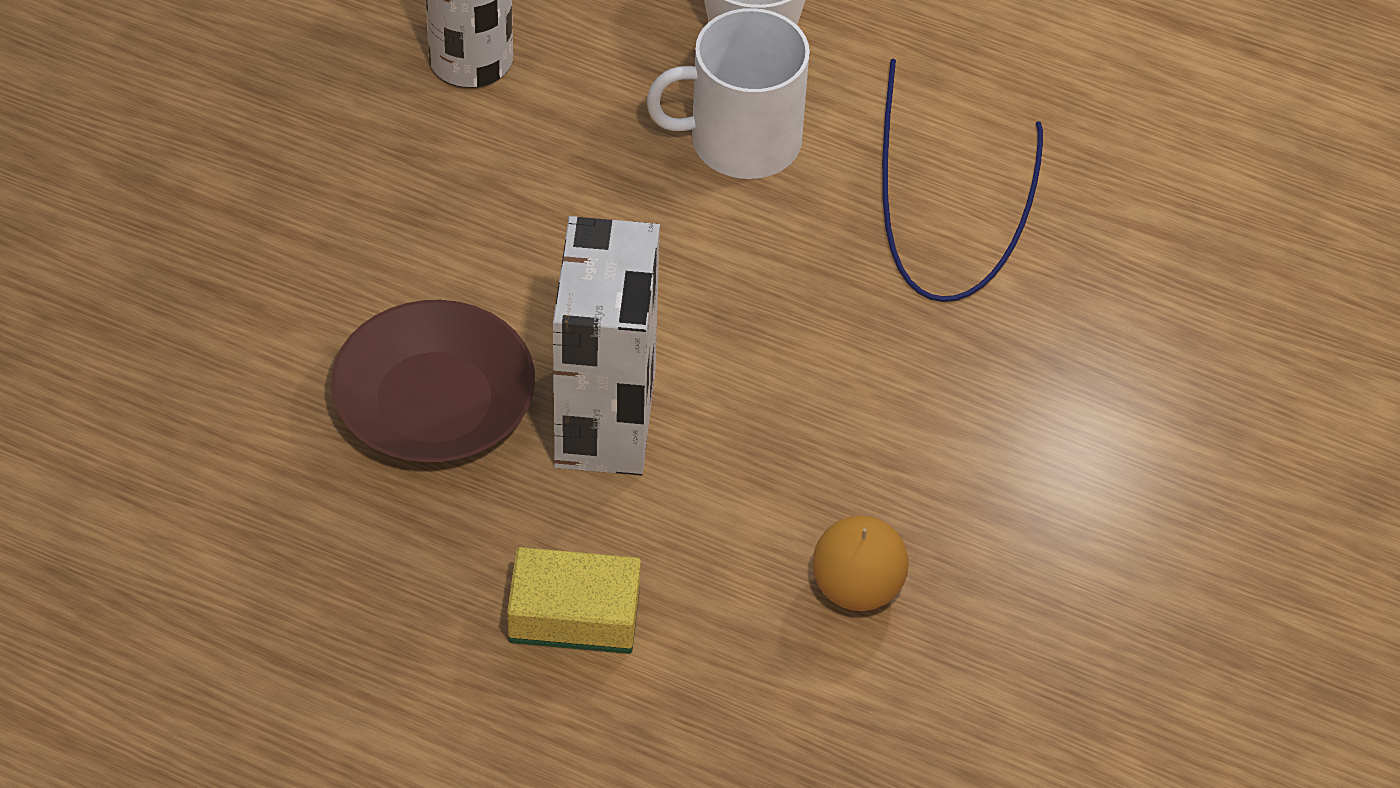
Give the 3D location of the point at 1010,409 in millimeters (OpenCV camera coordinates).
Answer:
(225, 11, 2305)

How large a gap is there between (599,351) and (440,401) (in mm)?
188

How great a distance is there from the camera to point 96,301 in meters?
2.340

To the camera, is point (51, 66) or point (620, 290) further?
point (51, 66)

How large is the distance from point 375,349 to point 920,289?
406 millimetres

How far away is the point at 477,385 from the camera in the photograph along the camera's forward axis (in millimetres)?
2299

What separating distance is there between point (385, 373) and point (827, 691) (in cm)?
40.9

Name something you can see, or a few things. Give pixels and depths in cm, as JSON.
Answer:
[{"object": "plate", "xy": [433, 380], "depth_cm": 230.1}]

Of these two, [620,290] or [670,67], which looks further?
[670,67]

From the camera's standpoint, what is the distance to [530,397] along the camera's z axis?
7.441 ft

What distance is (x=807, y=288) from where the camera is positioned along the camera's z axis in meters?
2.367

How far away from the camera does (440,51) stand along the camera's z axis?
2451 millimetres

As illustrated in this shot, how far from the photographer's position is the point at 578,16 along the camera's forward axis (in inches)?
99.48

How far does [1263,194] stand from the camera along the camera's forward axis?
243.6 cm

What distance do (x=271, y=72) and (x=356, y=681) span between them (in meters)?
0.564

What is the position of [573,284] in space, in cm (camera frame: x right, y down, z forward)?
(-8.5, -7.4, 214.7)

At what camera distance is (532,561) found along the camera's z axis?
7.111 feet

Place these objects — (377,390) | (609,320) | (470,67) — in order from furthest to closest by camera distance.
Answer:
1. (470,67)
2. (377,390)
3. (609,320)
